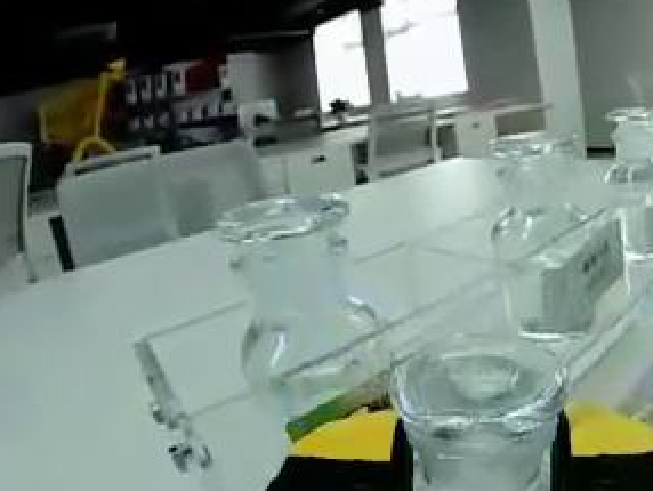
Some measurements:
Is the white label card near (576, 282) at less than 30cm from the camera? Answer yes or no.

Yes

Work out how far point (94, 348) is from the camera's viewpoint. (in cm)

Roughly 46.6cm

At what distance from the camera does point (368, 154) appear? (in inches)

Roughly 101.8in

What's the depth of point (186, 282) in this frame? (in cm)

Roughly 63.3cm

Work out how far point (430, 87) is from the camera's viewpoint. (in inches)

Roughly 207.3in

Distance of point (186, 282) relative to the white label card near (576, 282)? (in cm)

Roughly 54.3cm

